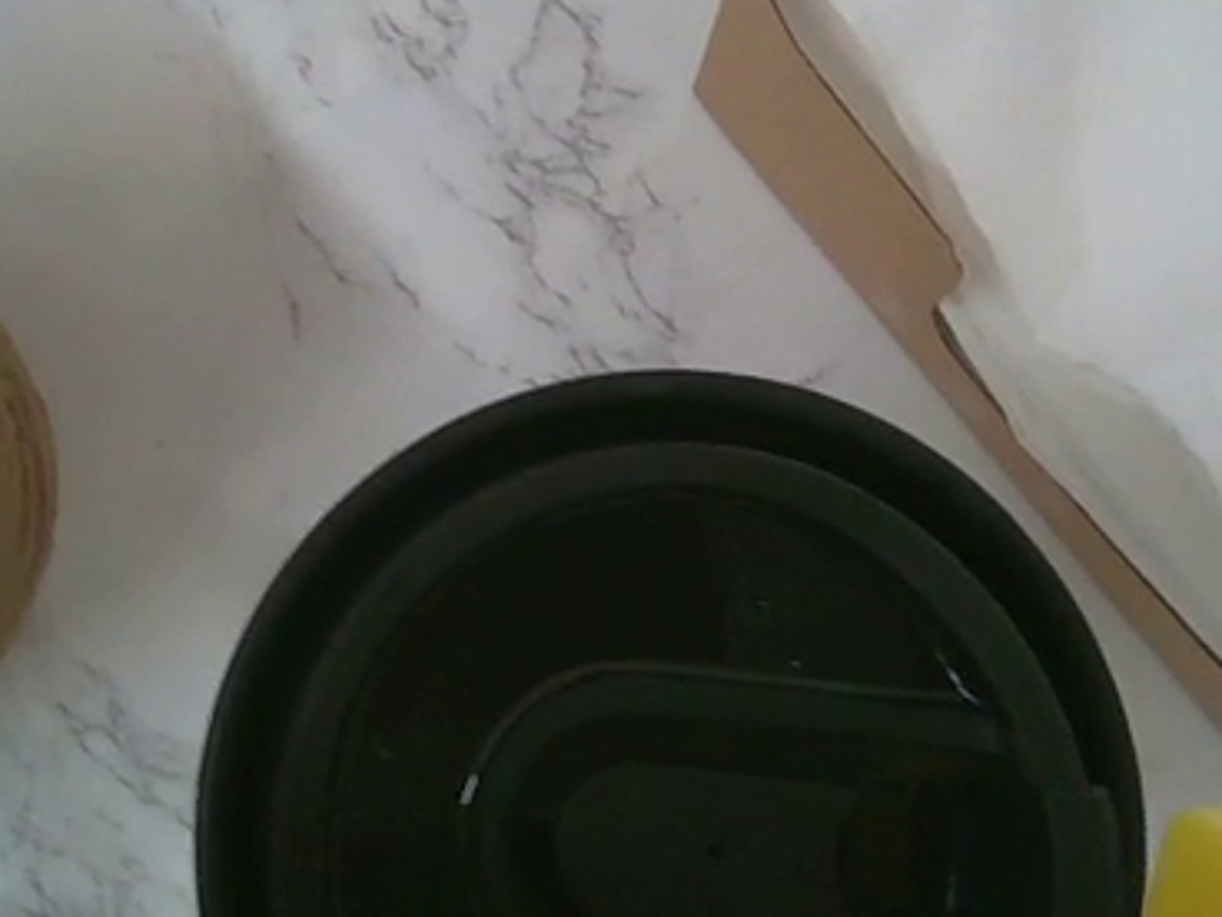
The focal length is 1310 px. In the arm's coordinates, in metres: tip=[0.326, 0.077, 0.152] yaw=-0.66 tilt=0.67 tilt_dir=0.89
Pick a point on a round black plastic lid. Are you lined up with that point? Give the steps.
Round black plastic lid: pixel (672, 769)
Where the gripper would land if it went straight down: (507, 813)
Offset right in the image ≈ 0.016 m
Offset up in the image ≈ 0.004 m
Image right, in the arm's axes = (cos(yaw), sin(yaw)) = (cos(-0.66), sin(-0.66)) = (0.790, -0.613)
Image up, in the arm's axes = (-sin(yaw), cos(yaw)) = (0.613, 0.790)
Move = offset right · image right + offset up · image up = 0.016 · (0.790, -0.613) + 0.004 · (0.613, 0.790) = (0.015, -0.007) m
Target = tip + move = (0.326, 0.077) + (0.015, -0.007) = (0.341, 0.070) m
Distance to move = √(0.015² + (-0.007)²) = 0.017 m
Lined up (within 0.02 m)? 0.017 < 0.02, so yes
